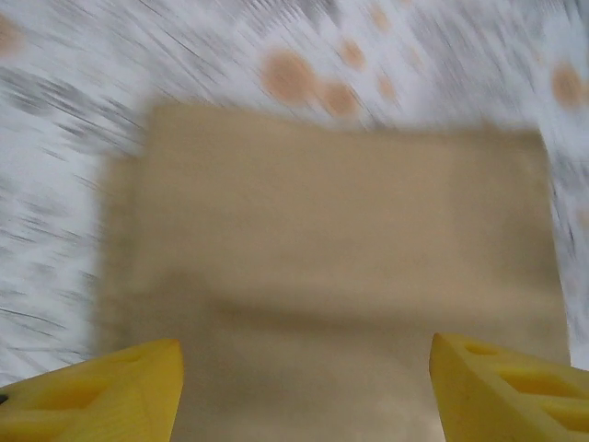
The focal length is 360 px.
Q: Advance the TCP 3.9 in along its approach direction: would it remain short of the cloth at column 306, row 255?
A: yes
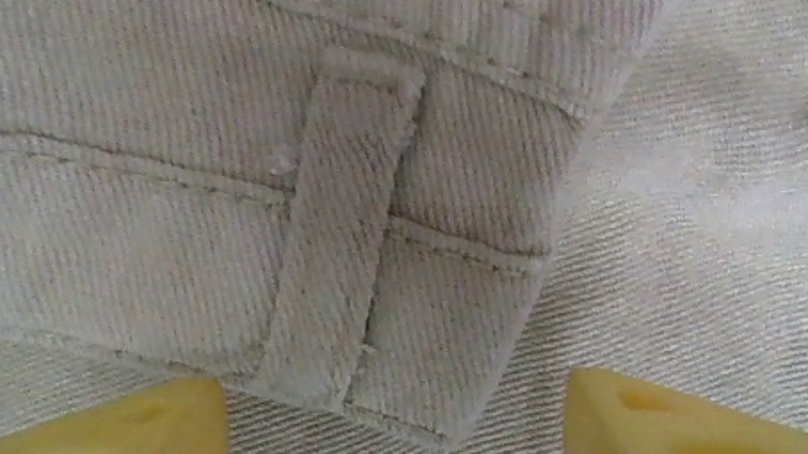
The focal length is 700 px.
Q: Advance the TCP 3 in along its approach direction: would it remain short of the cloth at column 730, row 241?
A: no
